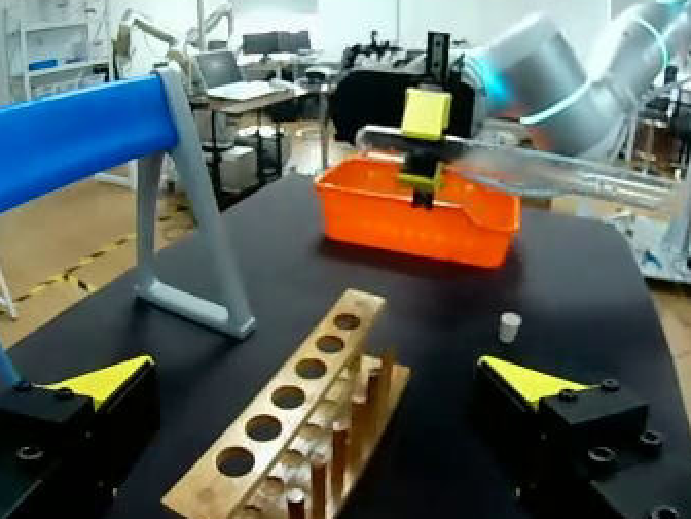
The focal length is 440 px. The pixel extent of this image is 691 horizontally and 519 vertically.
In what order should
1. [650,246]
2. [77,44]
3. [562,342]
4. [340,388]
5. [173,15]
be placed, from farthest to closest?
[173,15] → [77,44] → [650,246] → [562,342] → [340,388]

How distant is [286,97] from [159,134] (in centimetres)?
207.7

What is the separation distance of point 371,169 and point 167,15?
5.449 meters

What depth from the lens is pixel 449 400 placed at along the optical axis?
0.379m

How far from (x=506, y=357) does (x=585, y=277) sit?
0.237m

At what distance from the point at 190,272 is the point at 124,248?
1.909 meters

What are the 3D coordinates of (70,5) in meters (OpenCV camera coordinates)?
(-2.979, -2.692, 3.455)

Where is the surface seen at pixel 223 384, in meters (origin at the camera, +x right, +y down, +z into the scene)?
(-0.112, 0.119, 0.388)

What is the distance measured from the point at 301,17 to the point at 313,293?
5.667 meters

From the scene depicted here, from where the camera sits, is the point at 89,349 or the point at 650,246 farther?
the point at 650,246

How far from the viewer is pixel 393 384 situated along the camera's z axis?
0.381m

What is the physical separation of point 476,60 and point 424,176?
28.7 centimetres

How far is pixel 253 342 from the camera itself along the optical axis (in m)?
0.445

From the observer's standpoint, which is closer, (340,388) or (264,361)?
(340,388)

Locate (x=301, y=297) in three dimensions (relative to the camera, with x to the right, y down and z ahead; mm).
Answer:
(-52, 46, 520)

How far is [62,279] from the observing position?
1.861 metres

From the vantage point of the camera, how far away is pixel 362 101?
0.338 metres

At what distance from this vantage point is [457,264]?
59.6 centimetres

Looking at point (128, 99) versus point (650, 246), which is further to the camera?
point (650, 246)

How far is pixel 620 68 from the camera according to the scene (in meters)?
0.433

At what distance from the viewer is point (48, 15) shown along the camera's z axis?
323.4 centimetres

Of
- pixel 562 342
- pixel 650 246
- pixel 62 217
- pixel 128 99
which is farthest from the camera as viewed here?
pixel 62 217

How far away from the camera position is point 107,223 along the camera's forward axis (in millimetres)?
2443
